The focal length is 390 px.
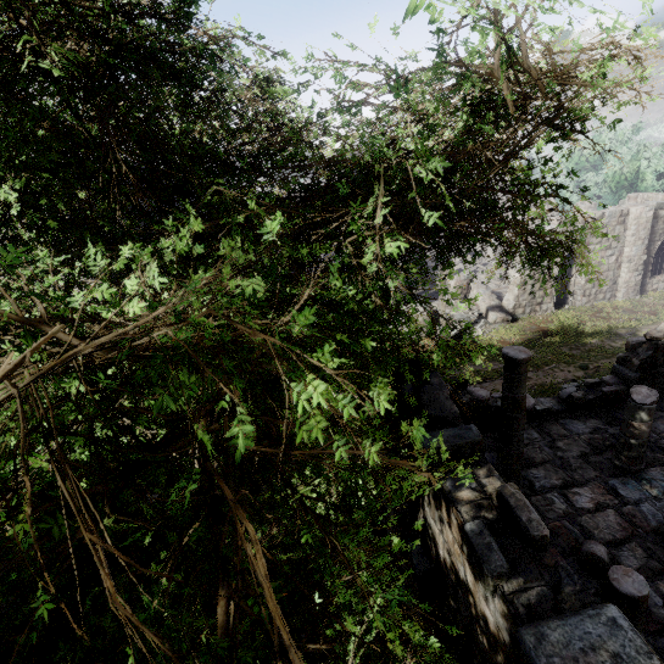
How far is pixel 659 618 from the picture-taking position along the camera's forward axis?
697cm

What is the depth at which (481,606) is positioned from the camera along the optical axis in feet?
13.3

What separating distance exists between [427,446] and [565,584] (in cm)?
192

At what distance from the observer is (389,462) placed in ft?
5.09

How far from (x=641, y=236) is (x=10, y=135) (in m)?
29.9

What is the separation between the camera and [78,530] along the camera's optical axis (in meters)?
1.40

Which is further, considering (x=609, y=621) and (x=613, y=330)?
(x=613, y=330)

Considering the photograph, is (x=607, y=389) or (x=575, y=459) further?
(x=607, y=389)

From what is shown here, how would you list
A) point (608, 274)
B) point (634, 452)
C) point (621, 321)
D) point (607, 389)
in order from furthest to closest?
point (608, 274)
point (621, 321)
point (607, 389)
point (634, 452)

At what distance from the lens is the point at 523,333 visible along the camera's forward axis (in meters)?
22.3

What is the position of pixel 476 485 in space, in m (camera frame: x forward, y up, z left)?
(4.54, -1.79, -1.70)

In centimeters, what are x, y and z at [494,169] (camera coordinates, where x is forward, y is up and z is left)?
(284, 121, -121)

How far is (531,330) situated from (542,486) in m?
14.8

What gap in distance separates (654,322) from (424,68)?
26.1m

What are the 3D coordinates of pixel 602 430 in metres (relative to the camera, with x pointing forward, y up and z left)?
(11.53, -2.95, -8.14)

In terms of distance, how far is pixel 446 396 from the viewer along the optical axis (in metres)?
6.02

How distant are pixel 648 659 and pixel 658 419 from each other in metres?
11.9

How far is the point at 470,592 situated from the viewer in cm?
435

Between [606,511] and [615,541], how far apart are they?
32.5 inches

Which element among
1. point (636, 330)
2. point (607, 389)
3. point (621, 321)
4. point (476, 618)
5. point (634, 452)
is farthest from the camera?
point (621, 321)

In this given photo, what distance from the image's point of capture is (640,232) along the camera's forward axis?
76.0ft

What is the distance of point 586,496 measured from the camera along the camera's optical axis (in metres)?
9.53

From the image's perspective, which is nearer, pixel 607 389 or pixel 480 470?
pixel 480 470
